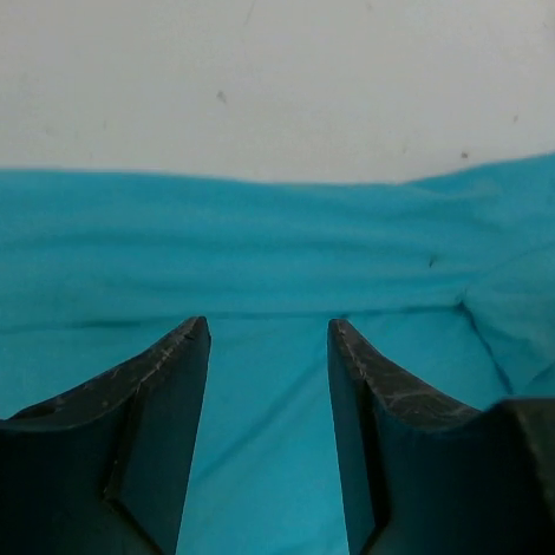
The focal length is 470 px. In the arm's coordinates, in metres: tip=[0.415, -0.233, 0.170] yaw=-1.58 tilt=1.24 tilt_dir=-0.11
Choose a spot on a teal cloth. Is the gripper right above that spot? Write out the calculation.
Teal cloth: at (500, 278)
Going straight down, the gripper lands at: (213, 382)
Offset right in the picture ≈ 0.215 m
Offset up in the picture ≈ 0.084 m
Picture right, in the arm's axes = (cos(yaw), sin(yaw)) = (cos(-1.58), sin(-1.58)) = (-0.009, -1.000)
Picture up, in the arm's axes = (-sin(yaw), cos(yaw)) = (1.000, -0.009)
Move = offset right × picture right + offset up × picture up = 0.215 × (-0.009, -1.000) + 0.084 × (1.000, -0.009) = (0.082, -0.216) m
Target = tip + move = (0.415, -0.233) + (0.082, -0.216) = (0.497, -0.449) m
Distance to move = √(0.082² + (-0.216)²) = 0.231 m
Lined up (within 0.02 m)? 0.231 ≥ 0.02, so no
